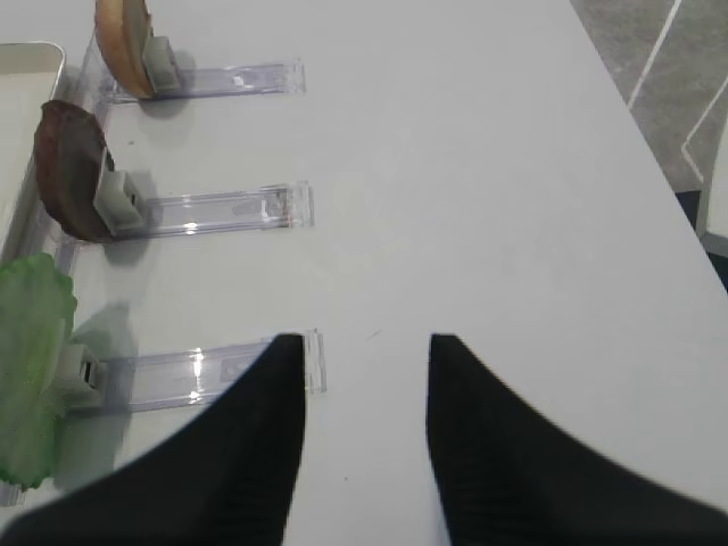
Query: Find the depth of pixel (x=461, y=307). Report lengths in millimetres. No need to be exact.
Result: 366
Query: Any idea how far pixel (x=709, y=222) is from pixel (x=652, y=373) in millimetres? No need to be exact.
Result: 210
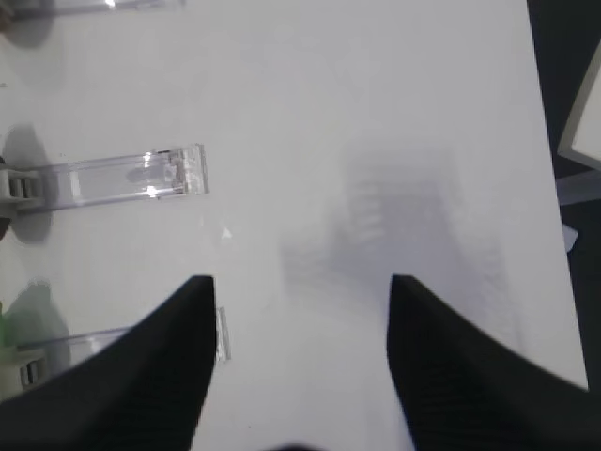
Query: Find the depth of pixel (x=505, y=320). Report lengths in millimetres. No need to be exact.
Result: 360
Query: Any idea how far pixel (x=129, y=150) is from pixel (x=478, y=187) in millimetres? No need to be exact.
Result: 272
